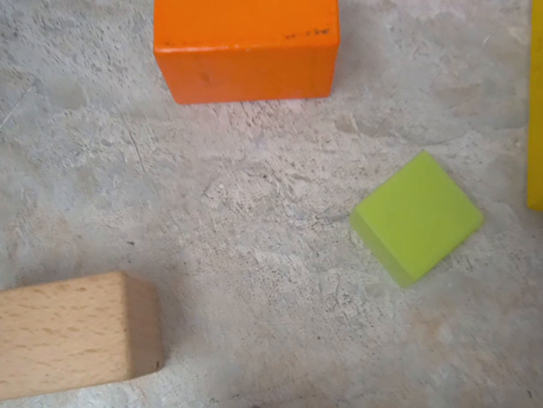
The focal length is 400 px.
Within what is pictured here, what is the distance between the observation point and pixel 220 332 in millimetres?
136

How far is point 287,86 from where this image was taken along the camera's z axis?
0.149 metres

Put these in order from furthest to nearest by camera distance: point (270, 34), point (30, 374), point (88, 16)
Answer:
point (88, 16), point (270, 34), point (30, 374)

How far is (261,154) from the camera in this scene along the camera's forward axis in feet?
0.501

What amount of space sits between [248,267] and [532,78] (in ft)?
0.404

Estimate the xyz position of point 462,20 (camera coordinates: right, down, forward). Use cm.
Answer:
(7.5, -6.5, 16.3)

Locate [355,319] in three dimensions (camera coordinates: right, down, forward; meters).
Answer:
(0.029, 0.038, 0.135)

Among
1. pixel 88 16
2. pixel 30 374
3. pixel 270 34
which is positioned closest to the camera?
pixel 30 374

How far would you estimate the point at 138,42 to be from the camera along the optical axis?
16.8cm

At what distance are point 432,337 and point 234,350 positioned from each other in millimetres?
68

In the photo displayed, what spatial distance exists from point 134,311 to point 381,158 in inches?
3.91

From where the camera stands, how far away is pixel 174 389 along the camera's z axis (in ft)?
0.431

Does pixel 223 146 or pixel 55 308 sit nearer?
pixel 55 308

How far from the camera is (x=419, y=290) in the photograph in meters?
0.136

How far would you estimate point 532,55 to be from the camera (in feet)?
0.509

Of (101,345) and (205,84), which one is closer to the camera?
(101,345)

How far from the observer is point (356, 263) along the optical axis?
0.140 metres

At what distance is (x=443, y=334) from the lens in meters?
0.132

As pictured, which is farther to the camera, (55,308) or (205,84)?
(205,84)

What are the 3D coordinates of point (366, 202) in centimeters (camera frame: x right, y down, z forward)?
(3.1, 0.0, 13.0)

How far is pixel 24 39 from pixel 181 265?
11.2 cm

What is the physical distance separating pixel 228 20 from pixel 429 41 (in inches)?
3.16

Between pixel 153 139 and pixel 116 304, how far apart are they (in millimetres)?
67
